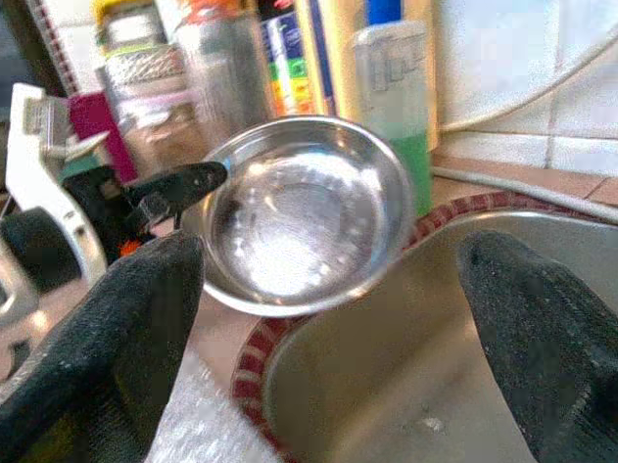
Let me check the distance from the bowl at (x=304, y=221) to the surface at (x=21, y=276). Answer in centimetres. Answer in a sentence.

Measured in 3D, the distance from the bowl at (x=304, y=221) to the surface at (x=21, y=276) is 16.8 centimeters.

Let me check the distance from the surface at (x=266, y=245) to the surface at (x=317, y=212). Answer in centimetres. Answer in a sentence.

Measured in 3D, the distance from the surface at (x=266, y=245) to the surface at (x=317, y=212) is 4.3 centimeters.

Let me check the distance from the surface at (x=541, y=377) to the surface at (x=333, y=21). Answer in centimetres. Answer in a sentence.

Measured in 3D, the distance from the surface at (x=541, y=377) to the surface at (x=333, y=21) is 34.3 centimeters.

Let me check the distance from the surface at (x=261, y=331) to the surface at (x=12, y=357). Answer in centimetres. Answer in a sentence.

Measured in 3D, the distance from the surface at (x=261, y=331) to the surface at (x=12, y=357) is 19.3 centimeters.

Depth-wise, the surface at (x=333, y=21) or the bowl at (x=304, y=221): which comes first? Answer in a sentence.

In the depth comparison of the surface at (x=333, y=21) and the bowl at (x=304, y=221), the closer one is the bowl at (x=304, y=221).

